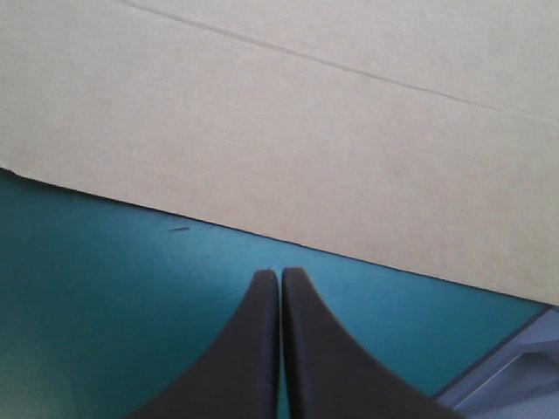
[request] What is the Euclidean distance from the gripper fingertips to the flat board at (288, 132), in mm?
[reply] 120 millimeters.
